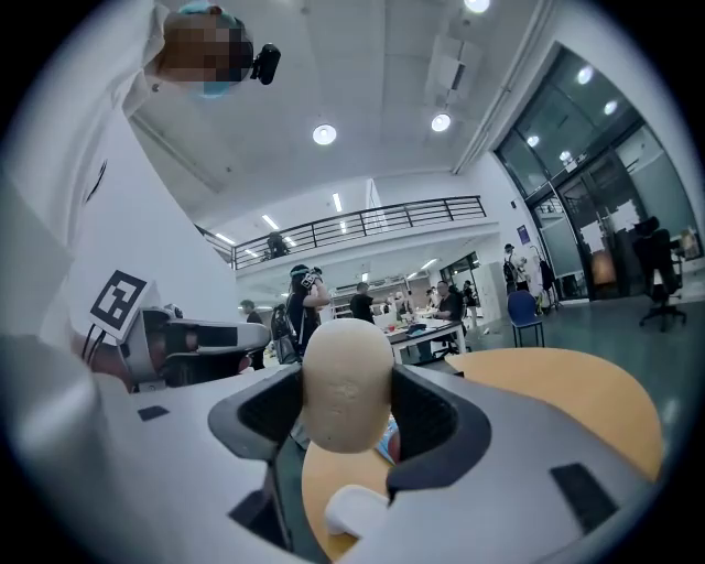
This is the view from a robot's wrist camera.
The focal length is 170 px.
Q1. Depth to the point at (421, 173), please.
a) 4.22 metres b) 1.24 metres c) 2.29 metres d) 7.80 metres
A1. a) 4.22 metres

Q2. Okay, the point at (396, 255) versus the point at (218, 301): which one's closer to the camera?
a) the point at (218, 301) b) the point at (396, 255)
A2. a) the point at (218, 301)

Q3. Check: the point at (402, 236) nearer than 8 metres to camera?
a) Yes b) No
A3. a) Yes

